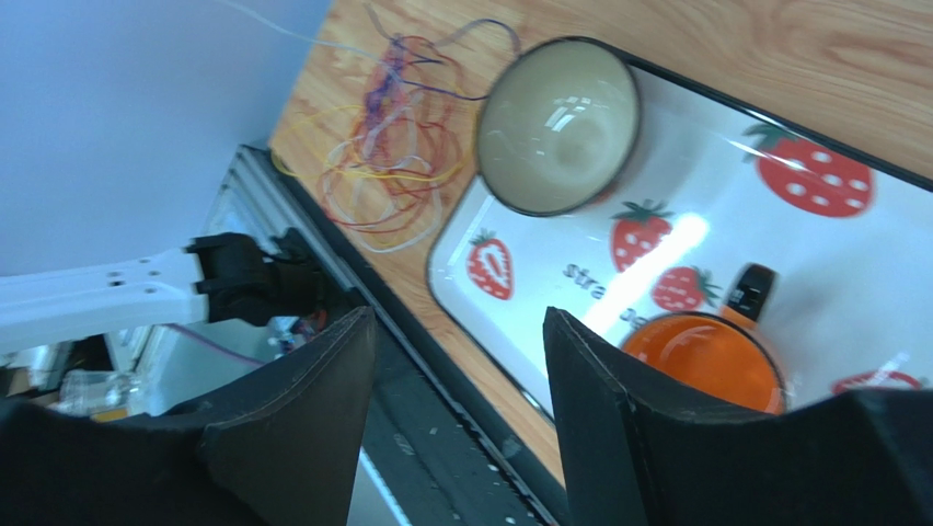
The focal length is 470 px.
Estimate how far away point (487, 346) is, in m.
0.42
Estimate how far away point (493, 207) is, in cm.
43.8
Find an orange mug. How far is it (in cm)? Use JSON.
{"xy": [704, 347], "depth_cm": 31.6}
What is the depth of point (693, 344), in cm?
31.9
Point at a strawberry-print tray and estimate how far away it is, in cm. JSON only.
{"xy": [737, 196], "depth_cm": 31.8}
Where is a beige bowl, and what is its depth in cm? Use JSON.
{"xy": [559, 117], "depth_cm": 38.2}
